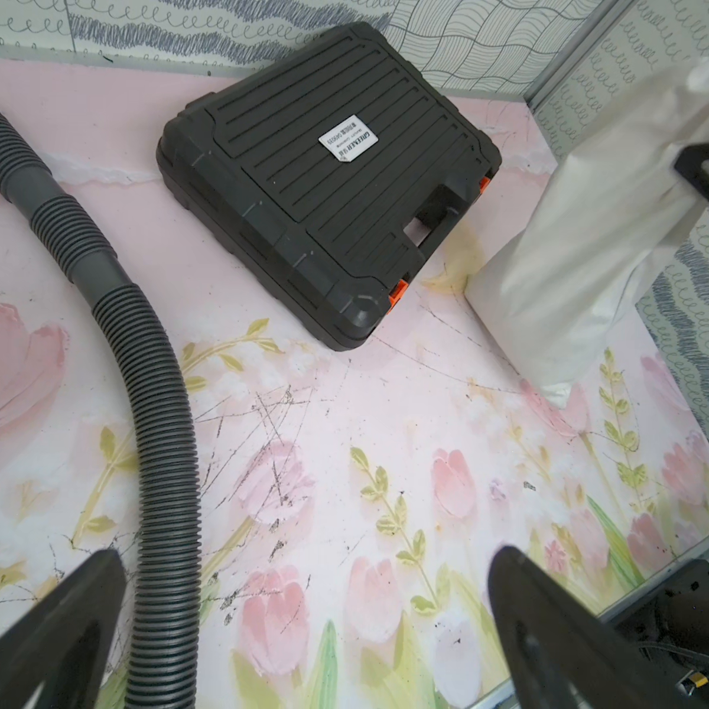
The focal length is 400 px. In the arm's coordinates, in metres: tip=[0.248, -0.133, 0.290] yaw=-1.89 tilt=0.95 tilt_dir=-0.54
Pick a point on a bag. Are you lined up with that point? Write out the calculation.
Bag: pixel (563, 282)
Going straight down, the gripper lands at: (211, 554)
Gap right in the image ≈ 0.310 m
Gap up in the image ≈ 0.229 m
Image right, in the arm's axes = (cos(yaw), sin(yaw)) = (cos(-1.89), sin(-1.89)) = (-0.314, -0.949)
Image up, in the arm's axes = (-sin(yaw), cos(yaw)) = (0.949, -0.314)
Move = gap right × image right + gap up × image up = 0.310 × (-0.314, -0.949) + 0.229 × (0.949, -0.314) = (0.120, -0.366) m
Target = tip + move = (0.248, -0.133) + (0.120, -0.366) = (0.368, -0.499) m
Distance to move = √(0.120² + (-0.366)²) = 0.385 m
Lined up (within 0.02 m)? 0.385 ≥ 0.02, so no
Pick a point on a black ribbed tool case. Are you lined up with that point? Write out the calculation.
Black ribbed tool case: pixel (331, 151)
Going straight down, the gripper lands at: (211, 554)
Gap right in the image ≈ 0.083 m
Gap up in the image ≈ 0.369 m
Image right, in the arm's axes = (cos(yaw), sin(yaw)) = (cos(-1.89), sin(-1.89)) = (-0.314, -0.949)
Image up, in the arm's axes = (-sin(yaw), cos(yaw)) = (0.949, -0.314)
Move = gap right × image right + gap up × image up = 0.083 × (-0.314, -0.949) + 0.369 × (0.949, -0.314) = (0.324, -0.195) m
Target = tip + move = (0.248, -0.133) + (0.324, -0.195) = (0.572, -0.328) m
Distance to move = √(0.324² + (-0.195)²) = 0.378 m
Lined up (within 0.02 m)? 0.378 ≥ 0.02, so no
